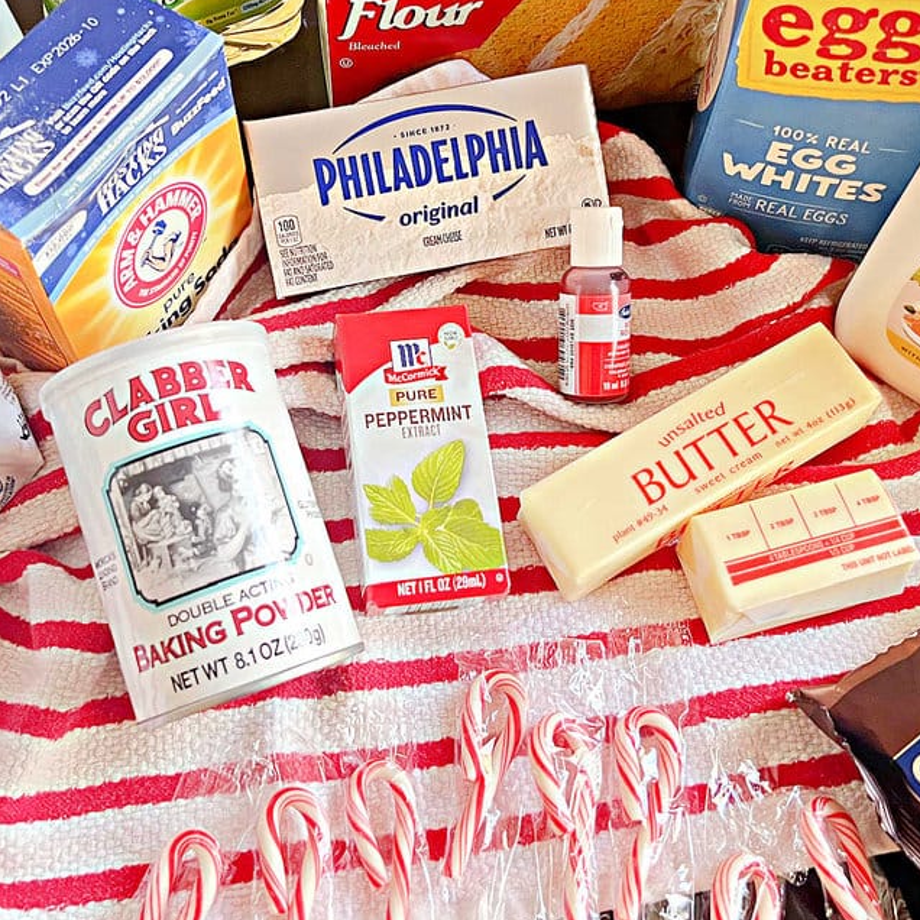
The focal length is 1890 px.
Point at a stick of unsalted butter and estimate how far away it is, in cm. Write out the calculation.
Position in the image: (695, 457)
Opposite edges: (538, 548), (858, 368)
Size in the image = √((858 - 538)² + (548 - 368)²) = 367 px
True size ≈ 10.7 cm
Distance = focal length × true size / size in the image = 1890 × 10.7 / 367 = 55.1 cm
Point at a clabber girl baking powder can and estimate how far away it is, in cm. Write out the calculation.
Position in the image: (200, 517)
Opposite edges: (145, 340), (249, 693)
Size in the image = √((249 - 145)² + (693 - 340)²) = 368 px
True size ≈ 9.9 cm
Distance = focal length × true size / size in the image = 1890 × 9.9 / 368 = 50.8 cm
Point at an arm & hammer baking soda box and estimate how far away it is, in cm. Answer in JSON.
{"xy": [86, 177], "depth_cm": 50.4}
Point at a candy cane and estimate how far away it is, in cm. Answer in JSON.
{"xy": [570, 815], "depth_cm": 49.6}
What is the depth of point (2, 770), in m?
0.519
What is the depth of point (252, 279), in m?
0.608
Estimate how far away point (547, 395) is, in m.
0.576
